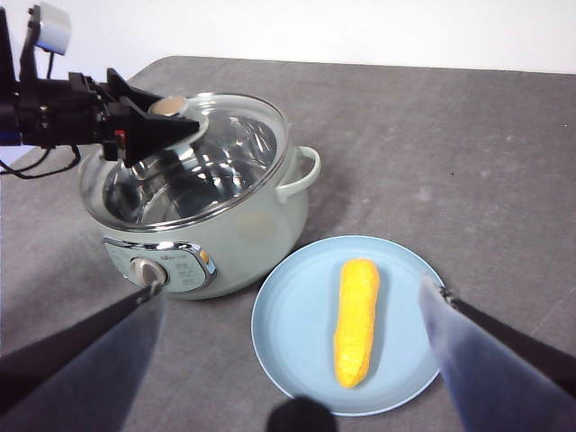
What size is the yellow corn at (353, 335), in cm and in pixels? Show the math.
Real size ≈ 12.7 cm
Edges: (348, 387), (362, 258)
Apparent size = √((362 − 348)² + (387 − 258)²) = 130 px
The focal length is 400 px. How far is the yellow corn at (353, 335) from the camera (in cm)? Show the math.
Distance from the camera = focal length × real size ÷ apparent size = 400 × 12.7 ÷ 130 = 39.1 cm
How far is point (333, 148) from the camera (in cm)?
63.5
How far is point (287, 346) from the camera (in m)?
0.409
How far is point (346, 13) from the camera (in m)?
0.752
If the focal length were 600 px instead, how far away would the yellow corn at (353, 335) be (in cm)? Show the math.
Distance from the camera = focal length × real size ÷ apparent size = 600 × 12.7 ÷ 130 = 58.6 cm
